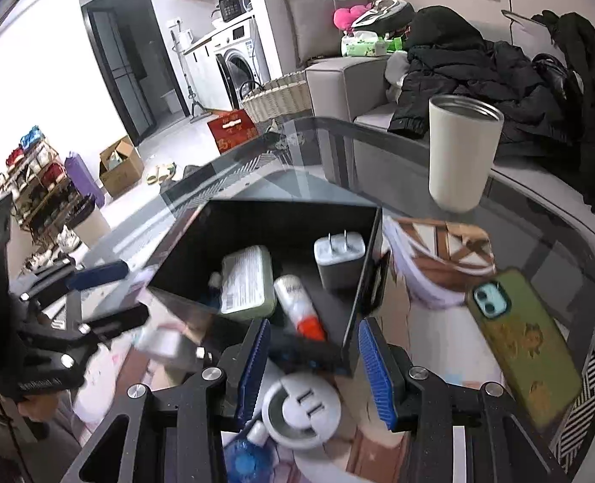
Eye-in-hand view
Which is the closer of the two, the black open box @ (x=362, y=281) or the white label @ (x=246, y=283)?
The black open box is closer.

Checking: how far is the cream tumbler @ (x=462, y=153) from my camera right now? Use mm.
About 214 mm.

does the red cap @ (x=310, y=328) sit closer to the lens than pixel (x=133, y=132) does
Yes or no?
yes

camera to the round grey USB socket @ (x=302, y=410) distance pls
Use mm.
Approximately 154 mm.

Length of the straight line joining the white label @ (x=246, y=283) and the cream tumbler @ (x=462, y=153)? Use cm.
About 24.9 cm, straight-line.

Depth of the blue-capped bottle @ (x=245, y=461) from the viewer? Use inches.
Close to 5.7 in.

